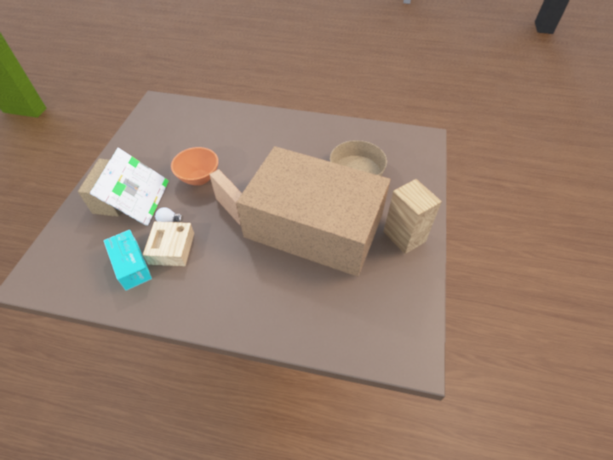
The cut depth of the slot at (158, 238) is 1.4 cm.
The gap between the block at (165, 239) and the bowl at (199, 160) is 10.6 cm.
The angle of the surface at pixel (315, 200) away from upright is 90 deg.
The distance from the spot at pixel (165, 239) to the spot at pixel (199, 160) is 23.7 cm.
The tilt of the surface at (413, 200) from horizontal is 0 deg.
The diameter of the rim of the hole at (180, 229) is 1.7 cm.
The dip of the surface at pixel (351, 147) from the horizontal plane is 80 deg.
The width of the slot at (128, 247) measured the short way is 1.5 cm.
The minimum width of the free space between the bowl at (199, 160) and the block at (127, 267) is 15.5 cm.
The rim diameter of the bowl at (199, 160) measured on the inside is 9.8 cm.
